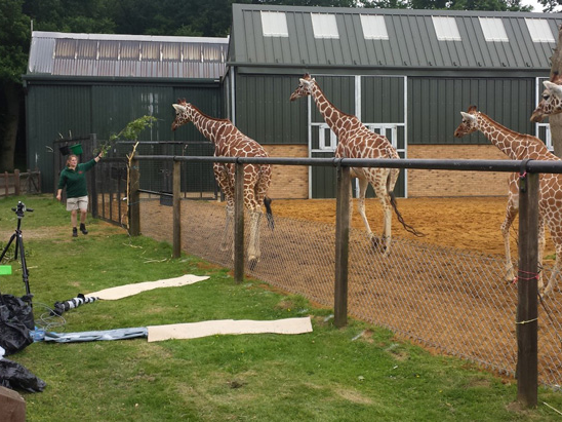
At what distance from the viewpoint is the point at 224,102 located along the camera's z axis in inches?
1013

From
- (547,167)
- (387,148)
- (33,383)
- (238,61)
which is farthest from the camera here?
(238,61)

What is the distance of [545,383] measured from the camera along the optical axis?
4.69 metres

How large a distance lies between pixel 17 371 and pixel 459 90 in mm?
20370

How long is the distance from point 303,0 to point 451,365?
54.8 metres

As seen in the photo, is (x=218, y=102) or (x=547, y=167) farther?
(x=218, y=102)

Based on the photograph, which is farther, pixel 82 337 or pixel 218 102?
pixel 218 102

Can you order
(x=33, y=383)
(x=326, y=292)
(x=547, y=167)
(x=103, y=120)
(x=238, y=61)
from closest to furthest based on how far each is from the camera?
1. (x=547, y=167)
2. (x=33, y=383)
3. (x=326, y=292)
4. (x=238, y=61)
5. (x=103, y=120)

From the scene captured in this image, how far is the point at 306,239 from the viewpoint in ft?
30.9

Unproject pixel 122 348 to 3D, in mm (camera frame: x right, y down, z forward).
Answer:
(-1363, 1185, 6052)

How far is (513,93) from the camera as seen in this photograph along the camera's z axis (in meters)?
23.1

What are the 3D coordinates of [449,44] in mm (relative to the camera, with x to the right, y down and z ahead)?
(5820, -5733, 23688)

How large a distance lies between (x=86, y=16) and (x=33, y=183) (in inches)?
973

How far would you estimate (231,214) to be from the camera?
36.1 ft

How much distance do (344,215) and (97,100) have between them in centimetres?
2195

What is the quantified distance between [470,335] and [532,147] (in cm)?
303

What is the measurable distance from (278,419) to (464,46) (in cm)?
2139

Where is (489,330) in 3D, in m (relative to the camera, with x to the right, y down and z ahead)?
(1.85, 1.05, 6.06)

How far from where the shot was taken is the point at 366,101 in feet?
74.3

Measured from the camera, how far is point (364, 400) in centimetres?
467

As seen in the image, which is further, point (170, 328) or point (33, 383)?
point (170, 328)

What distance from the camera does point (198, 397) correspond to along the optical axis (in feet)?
15.9

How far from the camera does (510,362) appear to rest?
519 cm
